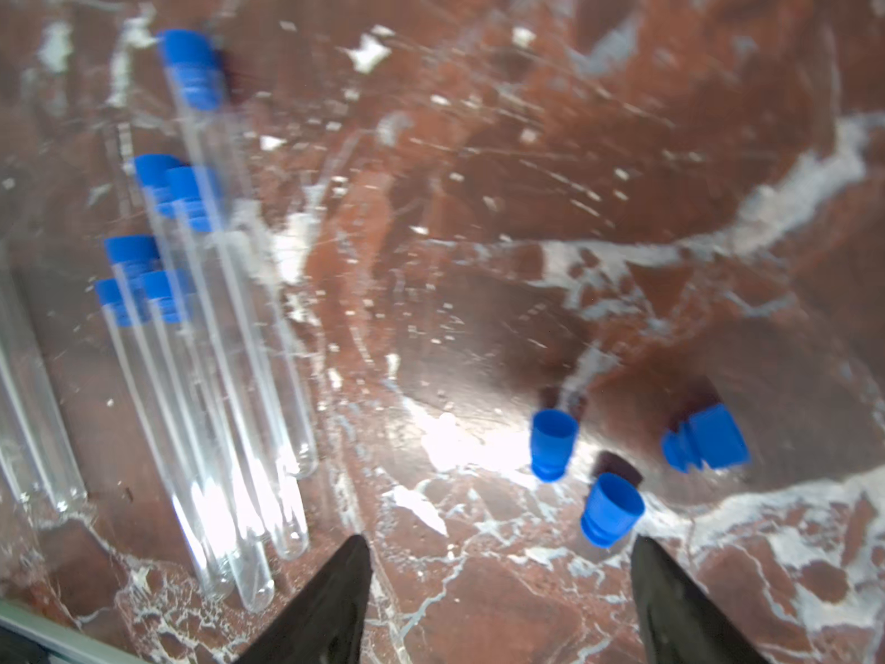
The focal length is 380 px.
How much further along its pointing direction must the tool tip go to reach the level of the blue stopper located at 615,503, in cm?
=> 2.2cm ahead.
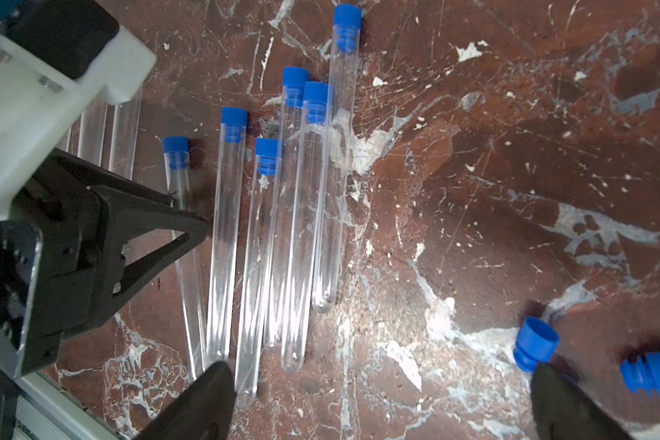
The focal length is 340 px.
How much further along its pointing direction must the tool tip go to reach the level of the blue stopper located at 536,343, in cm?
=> 4.2cm ahead.
